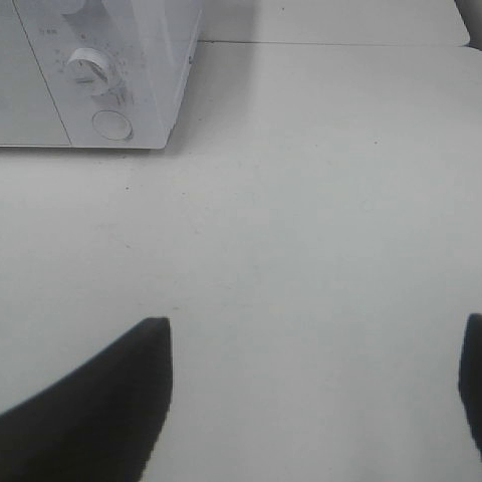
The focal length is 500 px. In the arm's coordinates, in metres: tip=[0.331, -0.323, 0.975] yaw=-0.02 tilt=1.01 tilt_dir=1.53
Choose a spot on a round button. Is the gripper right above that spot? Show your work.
Round button: at (110, 125)
Where the gripper would land: below the picture
Offset right in the picture ≈ -0.184 m
Offset up in the picture ≈ 0.323 m
Picture right, in the arm's axes = (cos(yaw), sin(yaw)) = (cos(-0.02), sin(-0.02)) = (1.000, -0.020)
Picture up, in the arm's axes = (-sin(yaw), cos(yaw)) = (0.020, 1.000)
Move = offset right * picture right + offset up * picture up = -0.184 * (1.000, -0.020) + 0.323 * (0.020, 1.000) = (-0.178, 0.327) m
Goal = tip + move = (0.331, -0.323) + (-0.178, 0.327) = (0.153, 0.004) m
Length of the move = sqrt((-0.178)^2 + 0.327^2) = 0.372 m
Lined up (within 0.02 m)? 0.372 >= 0.02, so no
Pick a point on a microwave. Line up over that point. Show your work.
Microwave: at (92, 70)
Where the gripper would land: below the picture
Offset right in the picture ≈ -0.177 m
Offset up in the picture ≈ 0.313 m
Picture right, in the arm's axes = (cos(yaw), sin(yaw)) = (cos(-0.02), sin(-0.02)) = (1.000, -0.020)
Picture up, in the arm's axes = (-sin(yaw), cos(yaw)) = (0.020, 1.000)
Move = offset right * picture right + offset up * picture up = -0.177 * (1.000, -0.020) + 0.313 * (0.020, 1.000) = (-0.171, 0.317) m
Goal = tip + move = (0.331, -0.323) + (-0.171, 0.317) = (0.160, -0.006) m
Length of the move = sqrt((-0.171)^2 + 0.317^2) = 0.360 m
Lined up already (within 0.02 m)? 0.360 >= 0.02, so no
